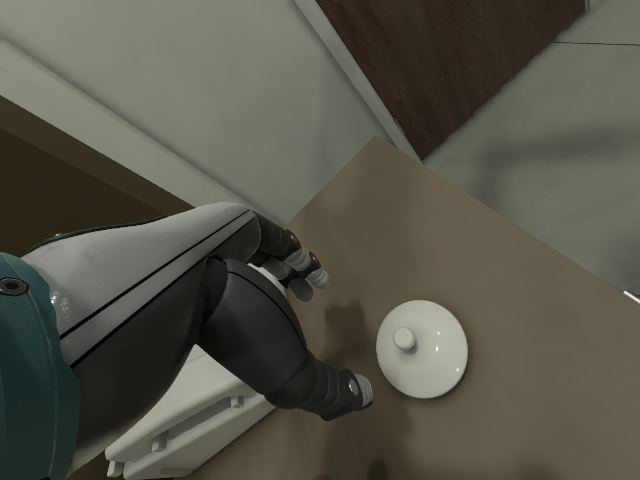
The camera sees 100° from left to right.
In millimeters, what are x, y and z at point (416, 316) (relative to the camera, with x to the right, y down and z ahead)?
(73, 57, 202)

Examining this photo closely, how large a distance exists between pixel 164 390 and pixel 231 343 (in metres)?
0.020

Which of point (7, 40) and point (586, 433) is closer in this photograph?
point (586, 433)

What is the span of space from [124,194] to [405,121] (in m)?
1.159

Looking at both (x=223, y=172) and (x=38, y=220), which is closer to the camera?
(x=38, y=220)

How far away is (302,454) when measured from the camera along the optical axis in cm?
22.7

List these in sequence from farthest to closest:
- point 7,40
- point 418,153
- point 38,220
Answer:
point 418,153
point 7,40
point 38,220

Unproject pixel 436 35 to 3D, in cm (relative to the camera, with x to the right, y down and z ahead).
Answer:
(44.2, -77.5, 102.1)

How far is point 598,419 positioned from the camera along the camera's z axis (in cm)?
13.4

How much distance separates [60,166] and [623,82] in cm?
151.6

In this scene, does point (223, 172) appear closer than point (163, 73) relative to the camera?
No

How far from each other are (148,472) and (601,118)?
143.2 centimetres

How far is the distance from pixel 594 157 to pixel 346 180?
993 mm

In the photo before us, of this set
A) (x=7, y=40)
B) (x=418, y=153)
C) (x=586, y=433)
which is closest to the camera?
(x=586, y=433)

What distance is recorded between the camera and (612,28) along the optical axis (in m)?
1.026

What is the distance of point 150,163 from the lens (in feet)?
2.692

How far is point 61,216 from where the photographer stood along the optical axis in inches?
12.71

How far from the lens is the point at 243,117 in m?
0.991

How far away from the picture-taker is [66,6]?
712mm

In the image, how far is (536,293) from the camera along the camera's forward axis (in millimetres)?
174

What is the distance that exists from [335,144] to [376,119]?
0.662 feet

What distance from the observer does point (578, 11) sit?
3.701ft

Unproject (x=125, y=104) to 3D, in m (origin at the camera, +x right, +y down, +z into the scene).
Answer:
(-0.627, -0.437, 0.869)
